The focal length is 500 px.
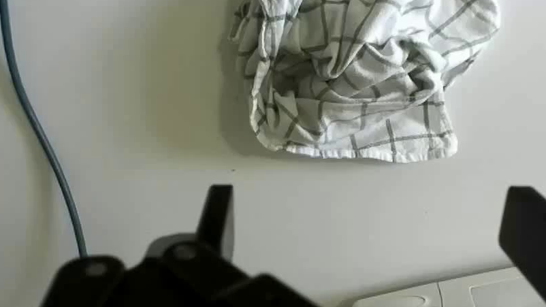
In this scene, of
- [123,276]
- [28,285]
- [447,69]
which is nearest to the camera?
[123,276]

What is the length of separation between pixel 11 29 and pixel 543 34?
53.1cm

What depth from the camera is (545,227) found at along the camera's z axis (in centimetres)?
13.5

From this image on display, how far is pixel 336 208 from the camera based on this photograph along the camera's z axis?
1.842 feet

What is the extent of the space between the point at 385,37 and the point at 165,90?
243 mm

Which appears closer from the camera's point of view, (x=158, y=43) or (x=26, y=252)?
(x=158, y=43)

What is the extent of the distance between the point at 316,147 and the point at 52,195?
0.33m

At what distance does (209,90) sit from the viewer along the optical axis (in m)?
0.53

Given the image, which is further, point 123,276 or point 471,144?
point 471,144

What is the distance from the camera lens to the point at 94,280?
10.4cm

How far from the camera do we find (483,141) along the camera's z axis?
20.20 inches

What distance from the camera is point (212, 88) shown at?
524mm

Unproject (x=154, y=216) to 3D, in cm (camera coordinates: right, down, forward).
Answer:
(-14.0, 7.4, 59.1)

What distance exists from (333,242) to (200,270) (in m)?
0.48

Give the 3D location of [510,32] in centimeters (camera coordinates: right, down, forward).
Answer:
(22.2, -11.4, 47.0)

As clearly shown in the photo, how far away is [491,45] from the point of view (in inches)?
18.75

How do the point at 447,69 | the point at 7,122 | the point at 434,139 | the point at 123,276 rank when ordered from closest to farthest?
the point at 123,276 < the point at 447,69 < the point at 434,139 < the point at 7,122

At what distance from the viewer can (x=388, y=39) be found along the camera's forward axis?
406 mm

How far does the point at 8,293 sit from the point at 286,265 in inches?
15.00

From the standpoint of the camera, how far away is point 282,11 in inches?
16.69

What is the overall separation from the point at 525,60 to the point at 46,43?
48.3cm

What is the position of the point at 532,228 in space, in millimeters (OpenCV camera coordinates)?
(73, 21, 142)

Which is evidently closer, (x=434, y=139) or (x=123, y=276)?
(x=123, y=276)
